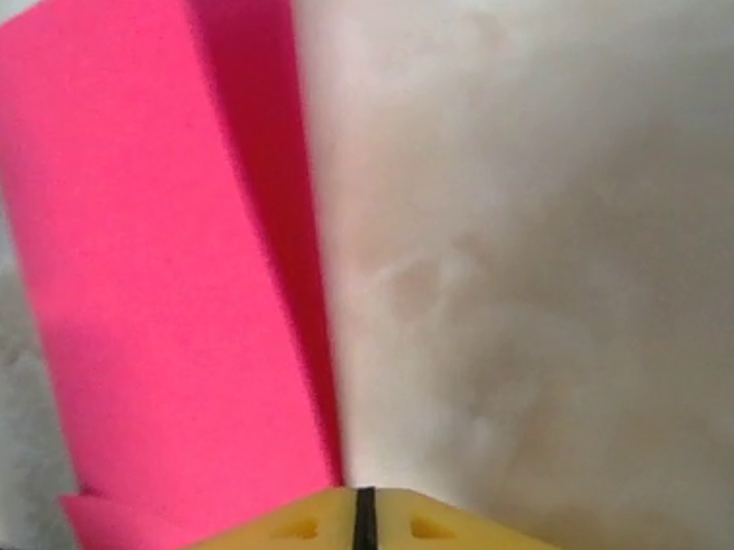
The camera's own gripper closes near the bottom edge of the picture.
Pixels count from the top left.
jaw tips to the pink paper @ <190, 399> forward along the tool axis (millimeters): 42
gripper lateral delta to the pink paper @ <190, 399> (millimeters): 32 to the left
